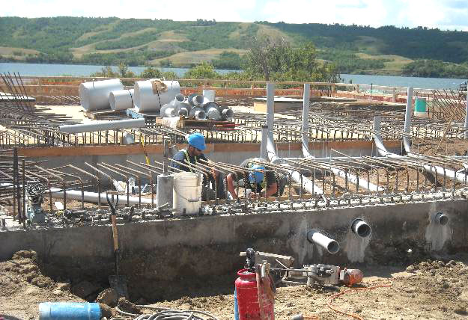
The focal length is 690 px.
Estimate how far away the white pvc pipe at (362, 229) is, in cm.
1033.6
